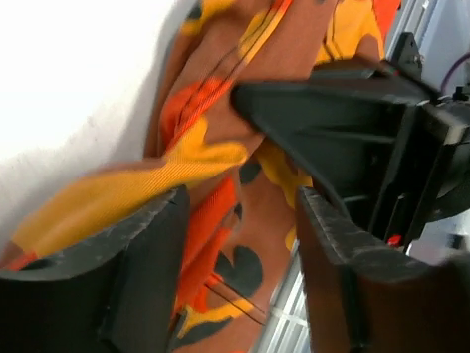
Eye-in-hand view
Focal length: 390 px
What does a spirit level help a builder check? It shows whether a surface is perfectly horizontal or vertical.
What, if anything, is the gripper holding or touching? It seems to be at or very near a patterned cloth in brown, orange and red, though a firm grip isn't clear.
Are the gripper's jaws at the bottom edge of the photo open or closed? Open, with a gap between them
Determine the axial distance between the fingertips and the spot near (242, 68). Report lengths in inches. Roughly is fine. 2
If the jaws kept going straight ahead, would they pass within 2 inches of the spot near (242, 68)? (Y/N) Y
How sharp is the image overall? Rather soft and blurry
